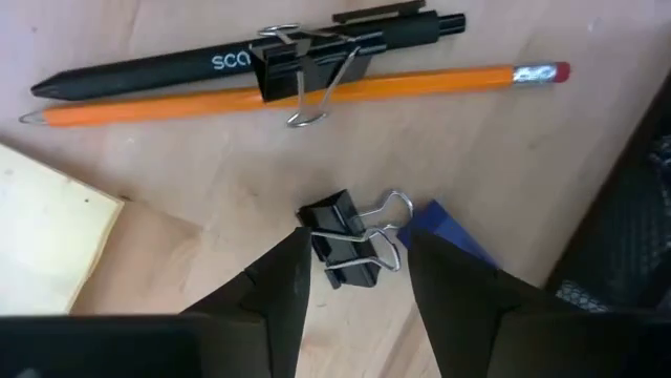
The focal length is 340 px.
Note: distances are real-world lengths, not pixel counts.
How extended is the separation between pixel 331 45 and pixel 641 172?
12.1cm

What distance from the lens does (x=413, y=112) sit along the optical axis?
0.12m

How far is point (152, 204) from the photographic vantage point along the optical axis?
0.13 meters

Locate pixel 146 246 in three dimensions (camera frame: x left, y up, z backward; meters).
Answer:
(0.072, -0.022, -0.130)

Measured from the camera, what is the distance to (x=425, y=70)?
0.390 ft

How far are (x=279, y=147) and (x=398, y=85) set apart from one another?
0.154ft

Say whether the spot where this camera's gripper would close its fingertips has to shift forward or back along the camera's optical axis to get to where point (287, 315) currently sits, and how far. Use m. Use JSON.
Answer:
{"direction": "back", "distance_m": 0.036}

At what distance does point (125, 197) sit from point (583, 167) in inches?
6.74

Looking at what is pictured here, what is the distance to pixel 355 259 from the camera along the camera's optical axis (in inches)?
4.86

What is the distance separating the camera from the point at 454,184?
127 millimetres

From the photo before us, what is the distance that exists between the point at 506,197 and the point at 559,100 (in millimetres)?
39

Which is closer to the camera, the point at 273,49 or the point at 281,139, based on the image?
the point at 273,49

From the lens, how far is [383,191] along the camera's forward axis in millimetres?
127

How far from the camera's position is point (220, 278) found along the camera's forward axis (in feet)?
0.44

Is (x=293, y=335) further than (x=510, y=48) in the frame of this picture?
No

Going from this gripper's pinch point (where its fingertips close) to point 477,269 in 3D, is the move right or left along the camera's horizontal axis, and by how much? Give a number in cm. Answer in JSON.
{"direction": "right", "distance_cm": 2.1}

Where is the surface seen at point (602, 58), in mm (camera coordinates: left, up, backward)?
(-94, 46, -118)

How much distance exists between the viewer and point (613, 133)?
124mm

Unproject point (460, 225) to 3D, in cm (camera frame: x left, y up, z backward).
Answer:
(-4.8, -1.4, -13.0)

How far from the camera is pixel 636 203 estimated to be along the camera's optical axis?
12.1 centimetres

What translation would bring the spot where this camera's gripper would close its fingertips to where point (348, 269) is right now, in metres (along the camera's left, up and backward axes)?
(0.005, -0.011, -0.017)

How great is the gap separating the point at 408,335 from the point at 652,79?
13.0 centimetres

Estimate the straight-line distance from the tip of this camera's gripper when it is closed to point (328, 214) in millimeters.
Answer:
19

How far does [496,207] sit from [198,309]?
111 mm

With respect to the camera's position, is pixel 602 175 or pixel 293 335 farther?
pixel 602 175
